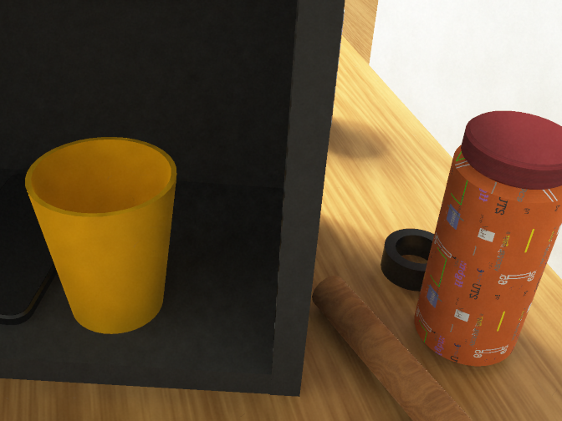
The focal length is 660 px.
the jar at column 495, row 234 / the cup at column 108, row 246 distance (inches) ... 8.0
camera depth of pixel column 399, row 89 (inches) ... 34.7
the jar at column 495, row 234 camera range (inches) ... 13.7
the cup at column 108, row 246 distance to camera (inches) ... 13.6
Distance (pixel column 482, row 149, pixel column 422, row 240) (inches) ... 6.4
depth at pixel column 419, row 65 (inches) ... 32.2
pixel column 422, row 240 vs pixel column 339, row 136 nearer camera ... pixel column 422, row 240
